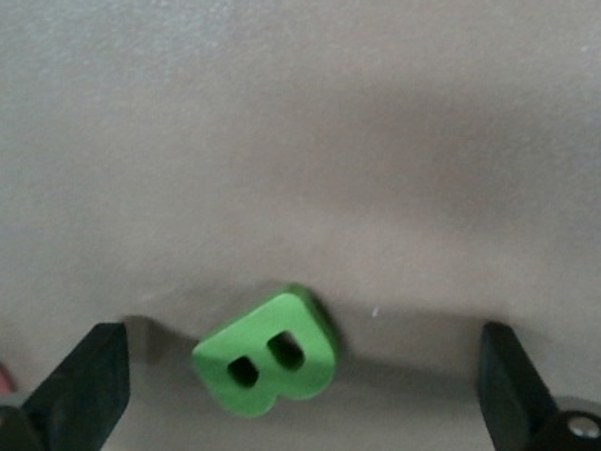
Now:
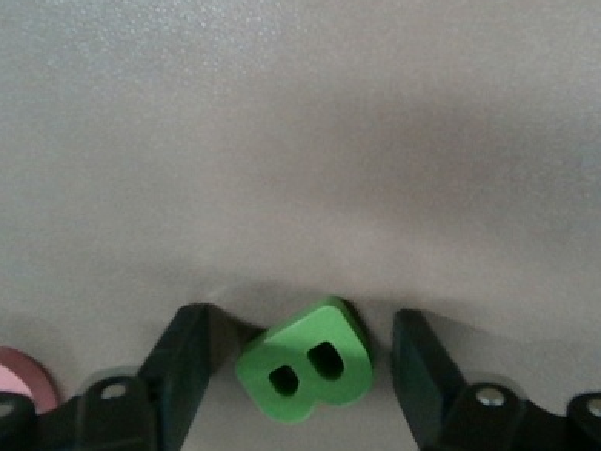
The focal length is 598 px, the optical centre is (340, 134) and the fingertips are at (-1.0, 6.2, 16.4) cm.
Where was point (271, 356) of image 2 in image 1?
[229, 347]
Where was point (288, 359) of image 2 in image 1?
[246, 350]
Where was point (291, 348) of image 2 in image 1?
[249, 338]
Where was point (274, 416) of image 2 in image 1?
[234, 409]
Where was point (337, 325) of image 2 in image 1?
[296, 313]
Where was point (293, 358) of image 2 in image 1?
[251, 348]
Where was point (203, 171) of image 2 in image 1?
[157, 156]
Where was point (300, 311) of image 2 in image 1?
[259, 300]
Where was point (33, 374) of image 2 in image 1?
out of view
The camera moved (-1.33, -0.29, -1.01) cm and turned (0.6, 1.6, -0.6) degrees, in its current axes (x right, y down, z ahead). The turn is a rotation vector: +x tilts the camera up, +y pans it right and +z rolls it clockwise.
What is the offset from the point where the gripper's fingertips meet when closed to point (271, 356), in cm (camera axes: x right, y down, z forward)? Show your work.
Match in image 1: (229, 347)
Lens distortion: small
Without the rotation = (229, 347) rotated by (-0.6, -1.6, 0.6) degrees = (209, 354)
Disparity in x = 209 - 271 = -62 px
Pixels from centre = 209 - 340 = -131 px
Depth = (focal length · move right - pixels from centre · move ahead) / disparity = (598 · (-1.33) - (-131) · (-1.01)) / (-62) = (-795.34 - 132.31) / (-62) = -927.65 / (-62) = 15.0 cm
Right of the camera = (x - centre x) · depth / focal length = (271 - 340) · 15.0 / 598 = -1.7 cm
Down from the camera = (y - centre y) · depth / focal length = (356 - 134) · 15.0 / 598 = 5.6 cm
Offset = (right, down, depth) - fingertips = (-1.7, 5.6, 15.0) - (-1.0, 6.2, 16.4) = (-0.7, -0.6, -1.4) cm
Between the fingers? yes
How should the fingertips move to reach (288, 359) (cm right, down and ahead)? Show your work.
Match in image 1: (246, 350)
Lens distortion: small
Without the rotation = (246, 350) rotated by (-0.6, -1.6, 0.6) degrees = (226, 357)
Disparity in x = 226 - 288 = -62 px
Pixels from centre = 226 - 340 = -114 px
Depth = (focal length · move right - pixels from centre · move ahead) / disparity = (598 · (-1.33) - (-114) · (-1.01)) / (-62) = (-795.34 - 115.14) / (-62) = -910.48 / (-62) = 14.7 cm
Right of the camera = (x - centre x) · depth / focal length = (288 - 340) · 14.7 / 598 = -1.3 cm
Down from the camera = (y - centre y) · depth / focal length = (359 - 134) · 14.7 / 598 = 5.5 cm
Offset = (right, down, depth) - fingertips = (-1.3, 5.5, 14.7) - (-1.0, 6.2, 16.4) = (-0.3, -0.7, -1.7) cm
Between the fingers? yes
